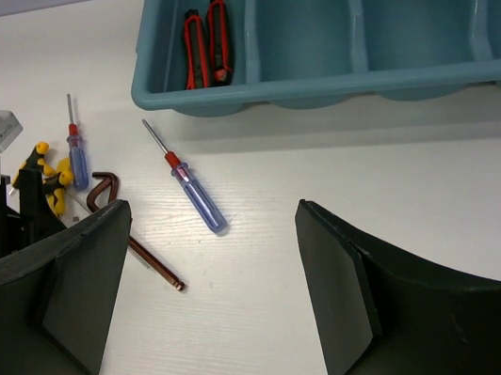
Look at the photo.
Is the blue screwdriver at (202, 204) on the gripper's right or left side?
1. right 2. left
2

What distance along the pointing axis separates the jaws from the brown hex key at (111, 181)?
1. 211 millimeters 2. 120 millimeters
1

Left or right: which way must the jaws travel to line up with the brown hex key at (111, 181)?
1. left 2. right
1

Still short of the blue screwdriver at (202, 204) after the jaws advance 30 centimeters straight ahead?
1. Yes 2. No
2

